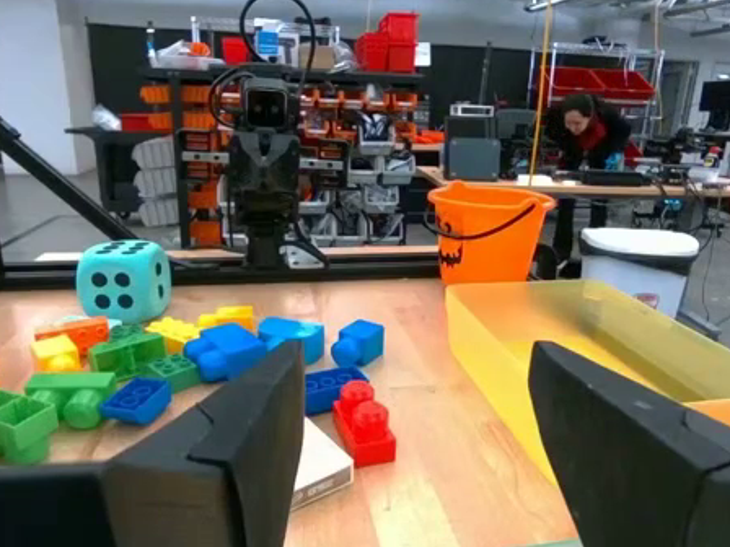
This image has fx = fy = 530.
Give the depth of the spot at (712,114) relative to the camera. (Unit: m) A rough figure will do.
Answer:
4.83 m.
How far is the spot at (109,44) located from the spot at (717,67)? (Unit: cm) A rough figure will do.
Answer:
555 cm.
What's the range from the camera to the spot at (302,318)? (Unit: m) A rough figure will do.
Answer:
0.62 m.
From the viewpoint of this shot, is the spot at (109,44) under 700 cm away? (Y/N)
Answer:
Y.
